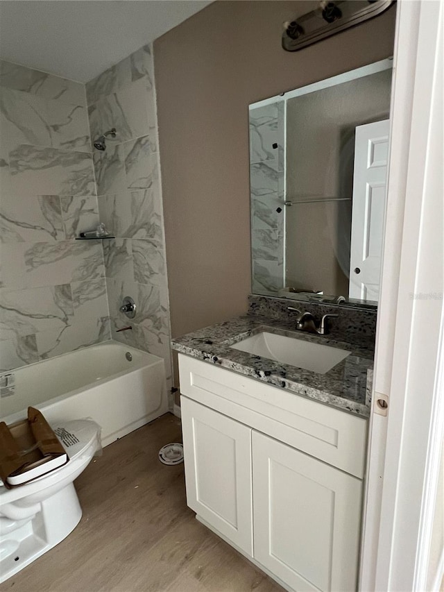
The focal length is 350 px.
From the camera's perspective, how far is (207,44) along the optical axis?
1.75 meters

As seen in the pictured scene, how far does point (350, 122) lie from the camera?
4.52 ft

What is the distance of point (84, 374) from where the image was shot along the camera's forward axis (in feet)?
8.90

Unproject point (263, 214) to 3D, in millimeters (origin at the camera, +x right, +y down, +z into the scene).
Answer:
(205, -397, 1707)

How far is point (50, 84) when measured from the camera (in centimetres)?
237

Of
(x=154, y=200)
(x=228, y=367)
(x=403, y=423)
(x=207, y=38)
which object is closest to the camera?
(x=403, y=423)

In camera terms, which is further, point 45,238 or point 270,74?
point 45,238

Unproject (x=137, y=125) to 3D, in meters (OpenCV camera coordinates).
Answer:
(-0.54, -1.09, 2.23)

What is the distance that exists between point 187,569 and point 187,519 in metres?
0.24

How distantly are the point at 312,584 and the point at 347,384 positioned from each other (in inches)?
27.9

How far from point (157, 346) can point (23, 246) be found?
3.73ft

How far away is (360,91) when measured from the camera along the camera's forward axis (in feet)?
4.35

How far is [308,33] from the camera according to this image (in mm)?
1382

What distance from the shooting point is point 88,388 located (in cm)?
209

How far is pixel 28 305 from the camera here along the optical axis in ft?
8.03

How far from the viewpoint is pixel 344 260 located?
148 centimetres

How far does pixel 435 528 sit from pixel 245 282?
1.22 m

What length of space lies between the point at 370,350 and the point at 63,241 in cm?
222

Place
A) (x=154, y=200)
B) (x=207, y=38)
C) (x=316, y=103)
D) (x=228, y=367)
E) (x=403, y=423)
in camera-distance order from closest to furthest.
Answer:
(x=403, y=423), (x=228, y=367), (x=316, y=103), (x=207, y=38), (x=154, y=200)

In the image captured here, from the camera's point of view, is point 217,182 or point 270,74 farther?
point 217,182

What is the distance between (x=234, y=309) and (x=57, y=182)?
163 centimetres

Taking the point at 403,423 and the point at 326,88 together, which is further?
the point at 326,88

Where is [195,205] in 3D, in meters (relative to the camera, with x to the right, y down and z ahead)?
(-0.15, -0.52, 2.00)
